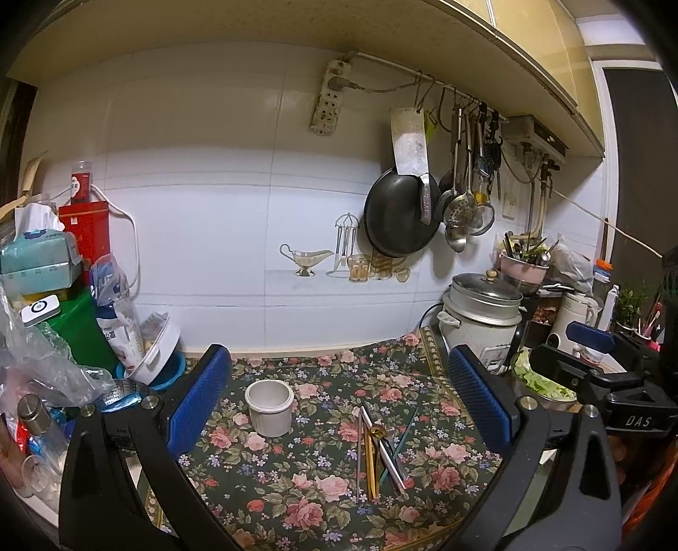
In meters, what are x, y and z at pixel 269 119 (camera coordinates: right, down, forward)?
(-0.161, -0.352, 0.508)

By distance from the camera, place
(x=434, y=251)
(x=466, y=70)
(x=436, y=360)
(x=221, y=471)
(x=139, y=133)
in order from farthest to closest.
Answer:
(x=434, y=251)
(x=436, y=360)
(x=466, y=70)
(x=139, y=133)
(x=221, y=471)

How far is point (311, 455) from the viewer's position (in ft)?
1.316

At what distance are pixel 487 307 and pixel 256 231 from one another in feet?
1.997

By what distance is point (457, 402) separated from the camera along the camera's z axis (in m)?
0.563

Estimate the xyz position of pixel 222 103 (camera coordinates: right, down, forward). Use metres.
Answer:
(-0.269, -0.389, 0.459)

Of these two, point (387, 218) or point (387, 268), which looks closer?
point (387, 218)

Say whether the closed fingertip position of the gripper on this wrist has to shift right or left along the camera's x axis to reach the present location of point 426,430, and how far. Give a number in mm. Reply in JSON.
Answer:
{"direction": "right", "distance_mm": 189}

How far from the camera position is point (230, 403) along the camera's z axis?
1.632 feet

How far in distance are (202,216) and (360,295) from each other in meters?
0.458

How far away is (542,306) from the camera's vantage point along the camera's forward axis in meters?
0.777

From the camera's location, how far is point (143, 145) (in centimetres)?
42.3

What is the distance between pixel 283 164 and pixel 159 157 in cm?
30.2

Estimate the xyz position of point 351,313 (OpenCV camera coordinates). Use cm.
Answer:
(3.3, 11.3, 72.2)

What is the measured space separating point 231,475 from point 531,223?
1.230m

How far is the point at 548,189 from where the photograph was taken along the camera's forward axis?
73.4 centimetres

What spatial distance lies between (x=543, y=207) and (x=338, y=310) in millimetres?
885

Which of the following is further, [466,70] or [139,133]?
[466,70]

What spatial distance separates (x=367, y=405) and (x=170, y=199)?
662 millimetres

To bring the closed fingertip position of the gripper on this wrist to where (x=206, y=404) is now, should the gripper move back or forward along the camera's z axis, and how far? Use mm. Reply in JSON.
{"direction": "back", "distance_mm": 48}

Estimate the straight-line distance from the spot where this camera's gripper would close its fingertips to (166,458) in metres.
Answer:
0.099

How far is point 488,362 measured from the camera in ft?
2.006

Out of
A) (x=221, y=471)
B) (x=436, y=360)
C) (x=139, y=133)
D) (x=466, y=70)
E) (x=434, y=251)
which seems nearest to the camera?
(x=221, y=471)

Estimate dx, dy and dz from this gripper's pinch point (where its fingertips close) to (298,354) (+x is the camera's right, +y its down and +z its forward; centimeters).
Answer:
(-11.3, 19.1, 56.2)

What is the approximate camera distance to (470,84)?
1.697ft

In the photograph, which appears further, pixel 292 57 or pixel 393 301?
pixel 393 301

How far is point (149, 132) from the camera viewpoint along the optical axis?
0.418 meters
